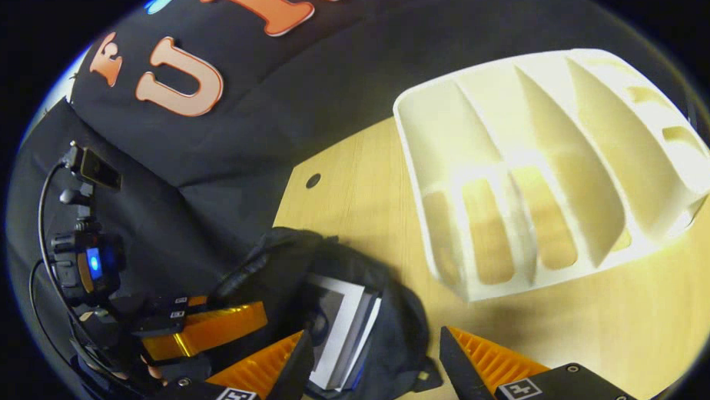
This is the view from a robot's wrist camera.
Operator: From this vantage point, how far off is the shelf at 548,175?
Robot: Approximately 27 cm.
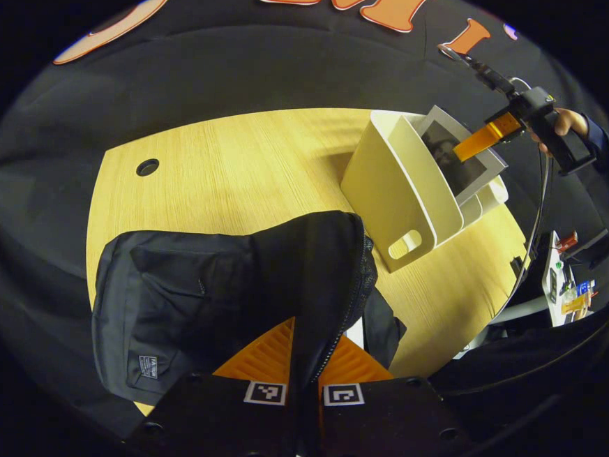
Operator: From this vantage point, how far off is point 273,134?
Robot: Approximately 51 cm.
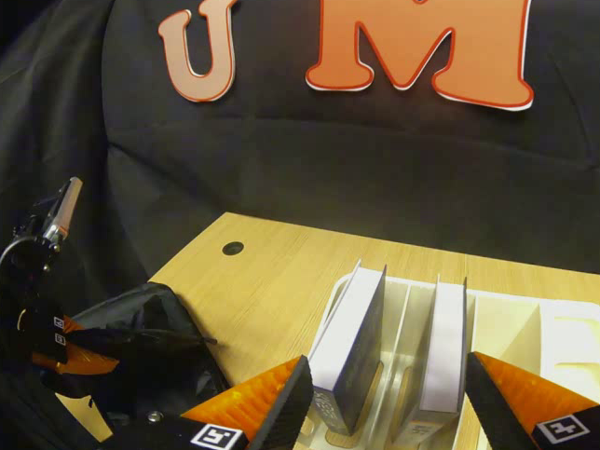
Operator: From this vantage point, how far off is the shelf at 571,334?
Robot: Approximately 22 cm.
